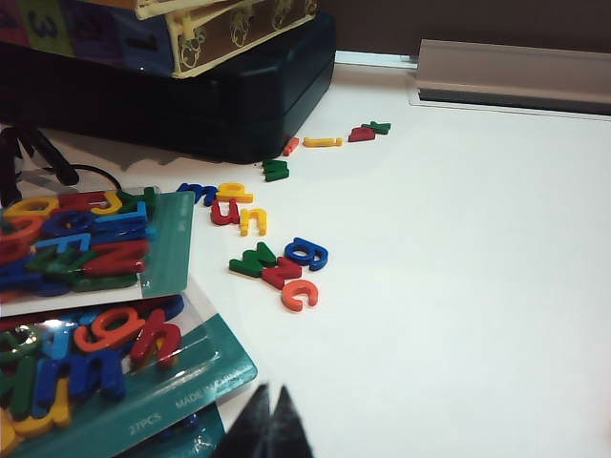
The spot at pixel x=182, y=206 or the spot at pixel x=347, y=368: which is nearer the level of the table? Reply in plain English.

The spot at pixel x=347, y=368 is lower.

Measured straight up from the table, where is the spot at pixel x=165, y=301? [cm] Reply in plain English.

It's 2.4 cm up.

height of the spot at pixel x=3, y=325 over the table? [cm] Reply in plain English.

Its height is 2.4 cm.

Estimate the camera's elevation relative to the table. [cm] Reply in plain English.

It's 20.8 cm up.

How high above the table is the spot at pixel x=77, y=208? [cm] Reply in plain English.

It's 3.3 cm up.

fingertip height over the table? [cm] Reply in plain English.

The tips are 11.9 cm up.

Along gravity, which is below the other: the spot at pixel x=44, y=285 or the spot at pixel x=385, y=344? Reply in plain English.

It's the spot at pixel x=385, y=344.

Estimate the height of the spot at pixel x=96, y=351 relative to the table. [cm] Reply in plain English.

Its height is 2.7 cm.

